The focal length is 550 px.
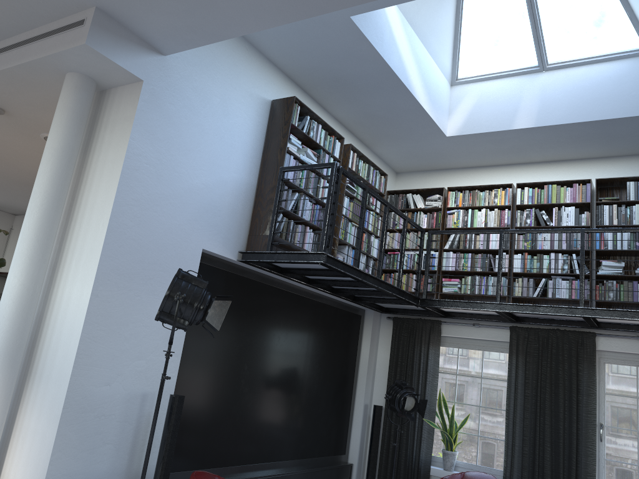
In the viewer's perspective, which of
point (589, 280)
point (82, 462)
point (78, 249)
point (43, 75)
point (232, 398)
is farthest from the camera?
point (589, 280)

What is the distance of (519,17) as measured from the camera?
241 inches

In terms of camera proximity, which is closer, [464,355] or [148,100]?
[148,100]

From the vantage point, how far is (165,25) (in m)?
4.08

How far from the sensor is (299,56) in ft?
18.2

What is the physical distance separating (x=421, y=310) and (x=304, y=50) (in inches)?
149

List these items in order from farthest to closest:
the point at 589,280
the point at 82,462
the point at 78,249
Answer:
1. the point at 589,280
2. the point at 78,249
3. the point at 82,462

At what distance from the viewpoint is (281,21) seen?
151 inches

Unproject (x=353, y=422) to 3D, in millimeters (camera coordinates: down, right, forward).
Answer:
(2674, 443, 7202)

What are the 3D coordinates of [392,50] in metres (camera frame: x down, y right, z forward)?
(-1.68, 0.74, 5.55)

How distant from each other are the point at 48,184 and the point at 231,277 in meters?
1.85

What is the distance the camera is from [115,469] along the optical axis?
4.00 metres

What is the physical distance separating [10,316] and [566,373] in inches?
219

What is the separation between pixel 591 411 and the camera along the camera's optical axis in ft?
19.7

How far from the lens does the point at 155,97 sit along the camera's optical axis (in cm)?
440

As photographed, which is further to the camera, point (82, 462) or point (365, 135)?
point (365, 135)

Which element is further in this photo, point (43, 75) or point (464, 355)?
point (464, 355)

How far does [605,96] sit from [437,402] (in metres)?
4.17

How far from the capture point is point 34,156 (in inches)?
260

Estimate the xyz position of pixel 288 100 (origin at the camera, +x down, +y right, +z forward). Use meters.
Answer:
(-1.17, -0.31, 5.57)

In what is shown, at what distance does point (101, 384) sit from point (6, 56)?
275 centimetres

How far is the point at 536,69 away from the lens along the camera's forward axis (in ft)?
21.1

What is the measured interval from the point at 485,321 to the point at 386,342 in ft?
4.53
